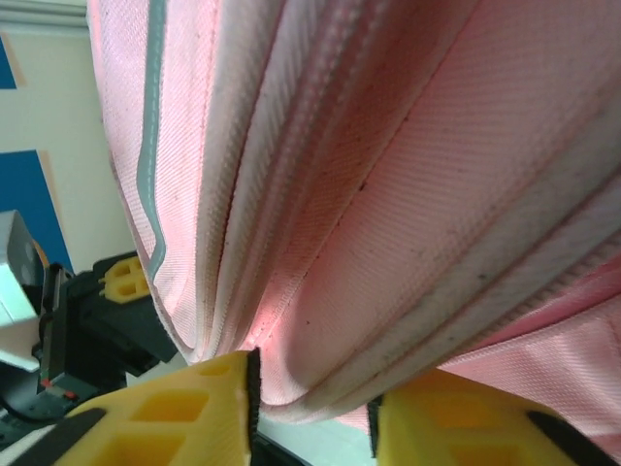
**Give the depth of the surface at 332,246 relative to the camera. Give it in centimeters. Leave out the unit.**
7.7

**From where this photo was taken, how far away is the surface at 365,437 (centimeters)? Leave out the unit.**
31.5

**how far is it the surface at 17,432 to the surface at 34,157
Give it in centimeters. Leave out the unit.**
57.6

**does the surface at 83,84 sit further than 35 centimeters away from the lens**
yes

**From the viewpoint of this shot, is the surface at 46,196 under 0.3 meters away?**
no

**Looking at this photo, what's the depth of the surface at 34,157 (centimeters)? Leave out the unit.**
64.4

